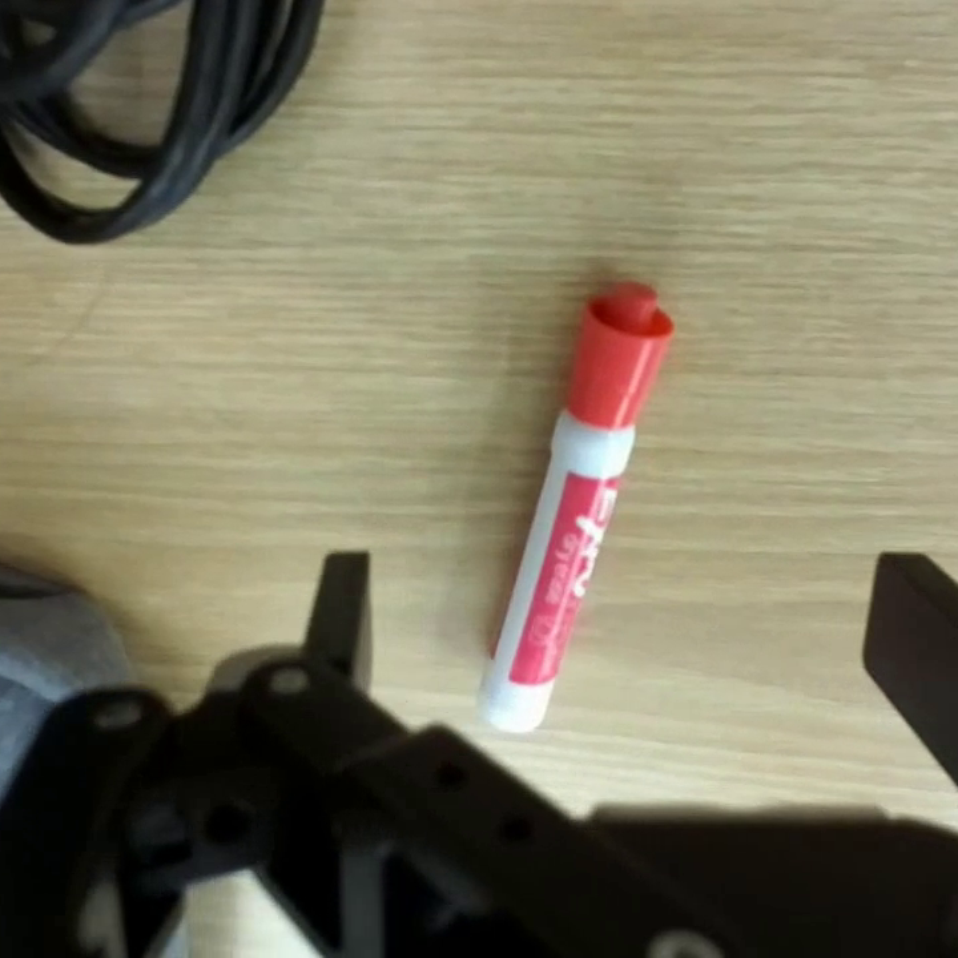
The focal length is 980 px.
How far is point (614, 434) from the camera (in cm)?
20.6
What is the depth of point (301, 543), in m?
0.246
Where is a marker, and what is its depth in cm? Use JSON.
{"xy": [624, 323], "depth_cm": 19.5}
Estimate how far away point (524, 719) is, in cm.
25.5
